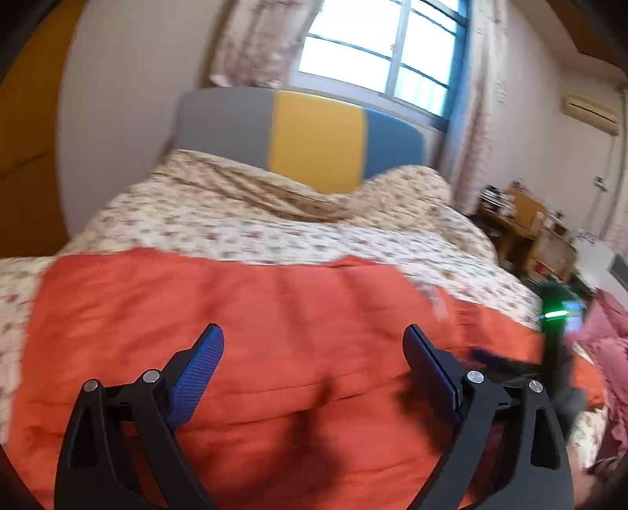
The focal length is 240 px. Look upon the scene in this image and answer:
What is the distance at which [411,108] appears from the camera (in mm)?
1188

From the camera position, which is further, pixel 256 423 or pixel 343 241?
pixel 343 241

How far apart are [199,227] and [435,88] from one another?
1.821 metres

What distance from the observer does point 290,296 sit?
0.676ft

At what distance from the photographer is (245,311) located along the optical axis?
18.0 centimetres

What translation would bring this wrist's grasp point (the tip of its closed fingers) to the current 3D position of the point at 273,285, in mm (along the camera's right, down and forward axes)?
(-37, -14, 83)

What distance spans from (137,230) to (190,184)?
0.402 m

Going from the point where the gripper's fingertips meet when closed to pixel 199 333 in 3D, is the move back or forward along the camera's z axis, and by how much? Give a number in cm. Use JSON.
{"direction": "forward", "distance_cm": 2.2}

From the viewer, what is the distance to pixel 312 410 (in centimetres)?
14.2

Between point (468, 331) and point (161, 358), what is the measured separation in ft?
1.052

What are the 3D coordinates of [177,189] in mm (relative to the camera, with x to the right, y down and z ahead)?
(-439, -233, 660)

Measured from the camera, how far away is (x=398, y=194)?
3.358 ft

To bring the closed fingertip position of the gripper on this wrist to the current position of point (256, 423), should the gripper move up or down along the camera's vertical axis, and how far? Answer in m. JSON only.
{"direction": "down", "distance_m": 0.071}

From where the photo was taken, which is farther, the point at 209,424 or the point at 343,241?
the point at 343,241

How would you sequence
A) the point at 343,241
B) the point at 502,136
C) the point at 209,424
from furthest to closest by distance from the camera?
the point at 502,136 > the point at 343,241 > the point at 209,424

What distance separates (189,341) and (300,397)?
84mm

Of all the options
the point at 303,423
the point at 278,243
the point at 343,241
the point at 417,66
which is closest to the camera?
the point at 303,423

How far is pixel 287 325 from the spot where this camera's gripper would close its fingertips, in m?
0.056

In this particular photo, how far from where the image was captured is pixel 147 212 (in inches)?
18.11

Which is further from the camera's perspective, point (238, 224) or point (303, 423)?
point (238, 224)

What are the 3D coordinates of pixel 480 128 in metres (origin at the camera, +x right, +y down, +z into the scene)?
(0.987, -0.795, 1.013)

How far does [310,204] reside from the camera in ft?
2.829

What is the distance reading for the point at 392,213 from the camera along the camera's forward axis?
1017 mm

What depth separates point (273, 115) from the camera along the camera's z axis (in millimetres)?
785

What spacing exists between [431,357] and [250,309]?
0.141 metres

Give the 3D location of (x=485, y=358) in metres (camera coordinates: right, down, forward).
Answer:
(0.131, 0.074, 0.139)

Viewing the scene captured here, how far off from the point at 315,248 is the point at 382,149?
2.354ft
